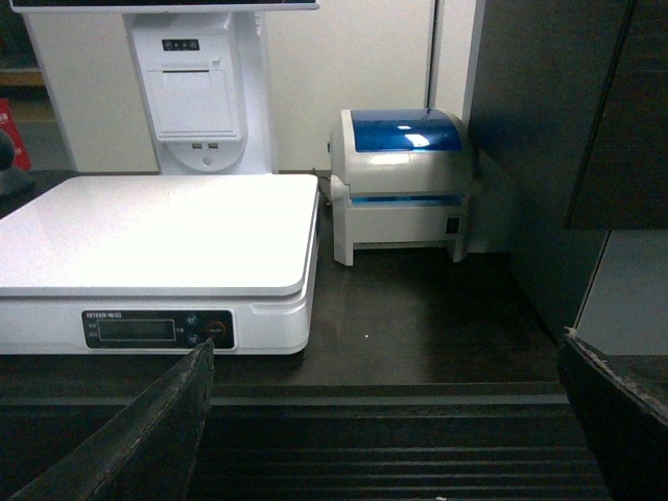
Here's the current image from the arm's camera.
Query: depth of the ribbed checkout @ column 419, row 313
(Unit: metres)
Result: About 0.456m from the camera.
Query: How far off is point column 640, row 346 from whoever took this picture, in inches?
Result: Close to 15.2in.
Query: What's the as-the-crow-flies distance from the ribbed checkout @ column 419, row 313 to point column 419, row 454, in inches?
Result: My estimate is 6.0in.
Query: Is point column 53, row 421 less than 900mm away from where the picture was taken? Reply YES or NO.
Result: YES
